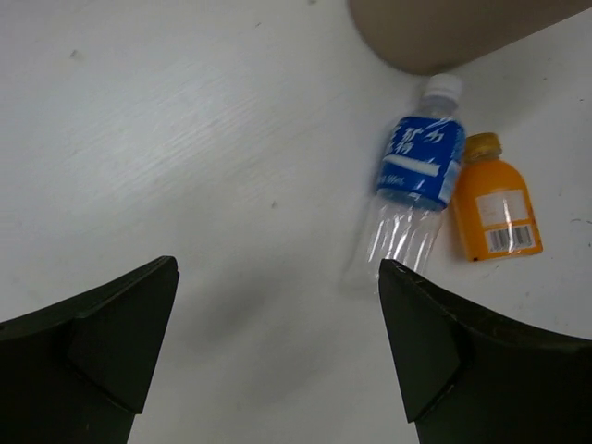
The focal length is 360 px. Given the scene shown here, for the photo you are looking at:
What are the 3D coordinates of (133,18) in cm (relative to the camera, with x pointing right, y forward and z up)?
(-12.6, 29.1, 16.8)

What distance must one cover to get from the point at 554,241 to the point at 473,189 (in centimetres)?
16.4

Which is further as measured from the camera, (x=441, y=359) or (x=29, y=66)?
(x=29, y=66)

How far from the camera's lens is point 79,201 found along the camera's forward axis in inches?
11.39

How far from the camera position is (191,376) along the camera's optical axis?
1.045ft

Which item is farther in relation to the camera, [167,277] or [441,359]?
[167,277]

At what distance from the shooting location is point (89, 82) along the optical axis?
0.286 meters

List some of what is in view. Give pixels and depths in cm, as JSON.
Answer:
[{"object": "blue-label bottle", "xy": [416, 176], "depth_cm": 29.4}, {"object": "orange bottle", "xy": [495, 208], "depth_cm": 31.1}]

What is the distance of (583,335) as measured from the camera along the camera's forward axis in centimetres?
42.3

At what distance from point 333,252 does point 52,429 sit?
0.282 meters

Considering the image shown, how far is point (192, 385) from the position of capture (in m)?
0.319

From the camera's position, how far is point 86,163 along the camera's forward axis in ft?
0.948

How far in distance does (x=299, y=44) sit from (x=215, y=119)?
10.2 centimetres

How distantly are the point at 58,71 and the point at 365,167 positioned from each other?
269 millimetres

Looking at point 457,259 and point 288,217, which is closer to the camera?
point 288,217

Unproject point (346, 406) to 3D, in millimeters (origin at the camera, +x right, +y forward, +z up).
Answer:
(57, 356, -178)

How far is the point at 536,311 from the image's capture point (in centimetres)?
40.4

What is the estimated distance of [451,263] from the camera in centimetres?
37.4
